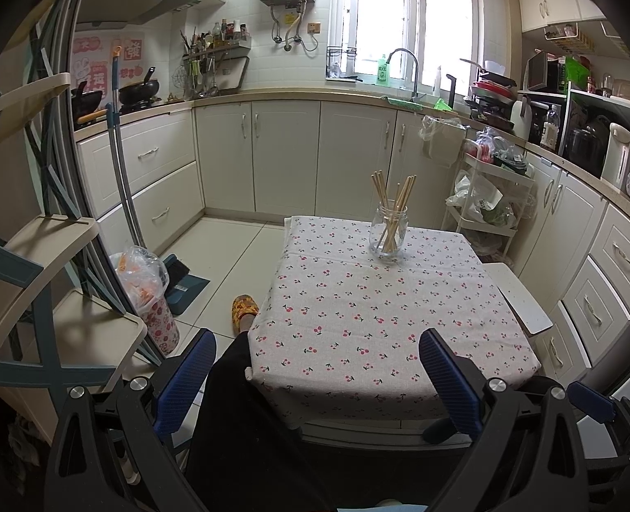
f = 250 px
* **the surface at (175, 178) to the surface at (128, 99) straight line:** 58.4 centimetres
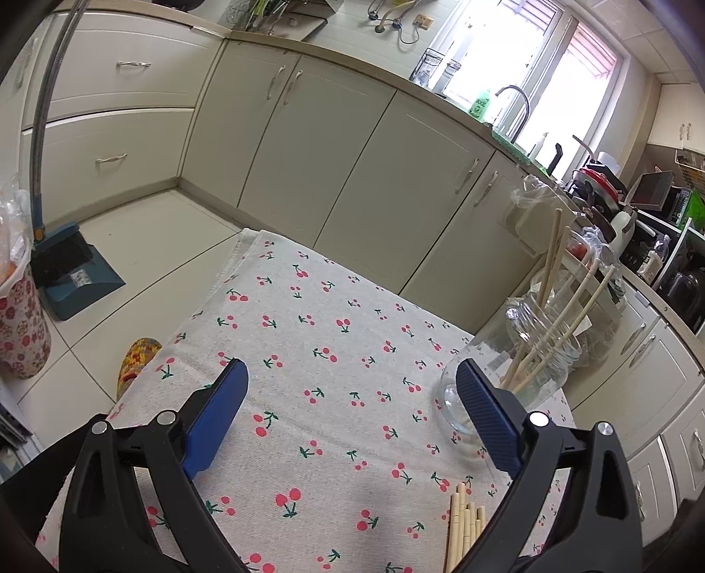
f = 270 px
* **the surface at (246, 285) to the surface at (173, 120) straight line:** 105.5 centimetres
